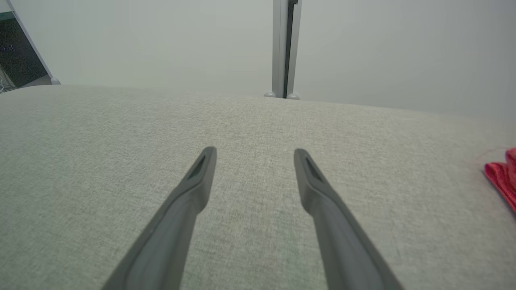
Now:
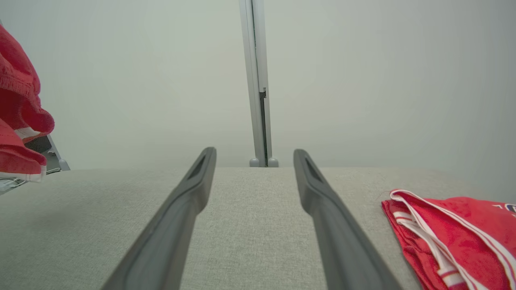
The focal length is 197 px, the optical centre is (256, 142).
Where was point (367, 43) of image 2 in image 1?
out of view
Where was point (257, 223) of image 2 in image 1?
[271, 175]
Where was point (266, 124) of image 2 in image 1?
[292, 46]
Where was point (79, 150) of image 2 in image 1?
[70, 69]
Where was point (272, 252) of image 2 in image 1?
[297, 231]
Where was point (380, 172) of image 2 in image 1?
[462, 120]
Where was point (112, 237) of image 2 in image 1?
[48, 169]
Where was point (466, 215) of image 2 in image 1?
out of view
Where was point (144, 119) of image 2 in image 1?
[136, 30]
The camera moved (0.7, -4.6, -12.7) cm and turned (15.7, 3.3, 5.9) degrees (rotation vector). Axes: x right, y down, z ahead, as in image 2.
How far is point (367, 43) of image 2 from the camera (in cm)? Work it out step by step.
Same point in image 1: out of view, so can't triangulate
Depth ≈ 53.5 cm
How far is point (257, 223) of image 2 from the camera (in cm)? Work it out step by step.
Same point in image 1: (271, 175)
Lens distortion: small
With the camera's turn undone = (271, 175) rotated by (-15.7, -3.3, -5.9) degrees = (267, 233)
Shift in x = 267 − 257 = 10 px
Pixels from centre = 267 − 256 = 11 px
Depth = (focal length × move right − pixels from centre × move ahead) ÷ shift = (197 × 0.7 − 11 × (-12.7)) ÷ 10 = (137.9 − (-139.7)) ÷ 10 = 277.6 ÷ 10 = 27.8 cm
